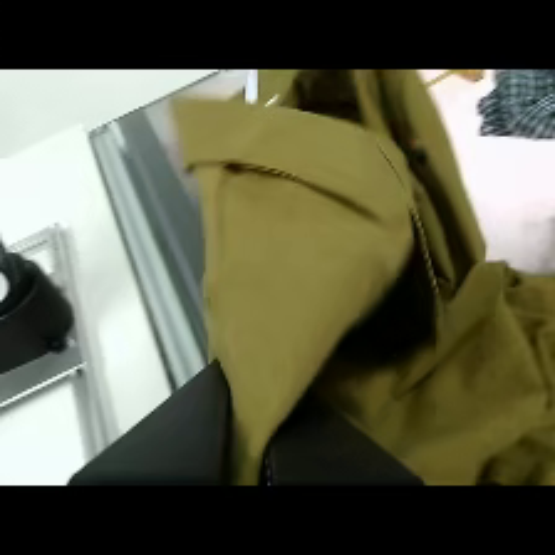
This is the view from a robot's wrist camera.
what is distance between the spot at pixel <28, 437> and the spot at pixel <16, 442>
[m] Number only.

0.014

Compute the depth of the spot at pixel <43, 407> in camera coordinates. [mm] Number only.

614

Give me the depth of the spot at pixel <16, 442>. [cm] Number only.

59.0

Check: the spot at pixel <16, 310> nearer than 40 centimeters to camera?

no

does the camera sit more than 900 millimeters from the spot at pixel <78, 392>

no

